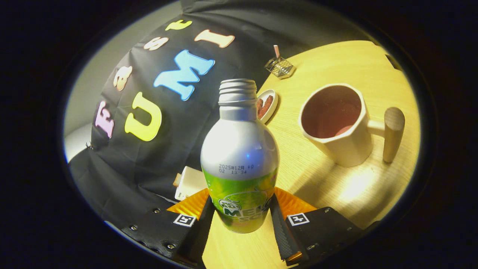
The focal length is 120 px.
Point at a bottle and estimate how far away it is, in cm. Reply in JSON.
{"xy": [239, 151], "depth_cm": 7.7}
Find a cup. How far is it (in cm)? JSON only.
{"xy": [342, 138], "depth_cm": 8.3}
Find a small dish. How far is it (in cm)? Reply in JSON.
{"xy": [263, 96], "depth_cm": 57.9}
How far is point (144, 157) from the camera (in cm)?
66.0
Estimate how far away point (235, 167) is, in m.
0.077
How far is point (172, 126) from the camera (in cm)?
66.9
